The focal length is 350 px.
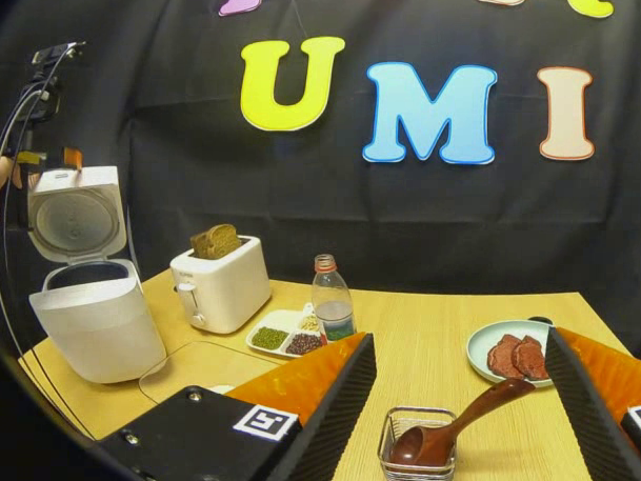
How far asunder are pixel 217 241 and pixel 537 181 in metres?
0.785

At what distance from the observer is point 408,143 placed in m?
0.823

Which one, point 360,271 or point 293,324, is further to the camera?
point 360,271

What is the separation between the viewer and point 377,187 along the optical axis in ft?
2.892

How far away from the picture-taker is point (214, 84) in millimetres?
981

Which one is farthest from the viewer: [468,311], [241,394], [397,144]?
[397,144]

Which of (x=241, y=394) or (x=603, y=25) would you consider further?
(x=603, y=25)

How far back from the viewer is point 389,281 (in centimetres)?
93.1

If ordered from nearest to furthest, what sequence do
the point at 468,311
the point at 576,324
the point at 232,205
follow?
1. the point at 576,324
2. the point at 468,311
3. the point at 232,205

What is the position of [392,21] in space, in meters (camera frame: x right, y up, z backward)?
(0.142, 0.695, -0.763)

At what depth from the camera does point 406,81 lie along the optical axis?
786mm

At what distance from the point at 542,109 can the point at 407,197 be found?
451mm

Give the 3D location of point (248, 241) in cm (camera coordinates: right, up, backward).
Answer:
(-16.9, -0.7, -77.8)

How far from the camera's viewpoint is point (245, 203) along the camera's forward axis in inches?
41.01

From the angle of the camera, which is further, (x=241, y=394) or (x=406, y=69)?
(x=406, y=69)

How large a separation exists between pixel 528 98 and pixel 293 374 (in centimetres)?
89.9

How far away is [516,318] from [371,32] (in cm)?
92.7

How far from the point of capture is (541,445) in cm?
28.5

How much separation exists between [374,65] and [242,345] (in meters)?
0.835

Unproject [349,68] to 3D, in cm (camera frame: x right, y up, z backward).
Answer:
(4.6, 53.1, -83.6)

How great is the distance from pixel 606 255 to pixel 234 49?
1.348m

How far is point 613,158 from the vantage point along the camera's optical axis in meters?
0.612

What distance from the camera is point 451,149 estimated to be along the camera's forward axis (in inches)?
30.86
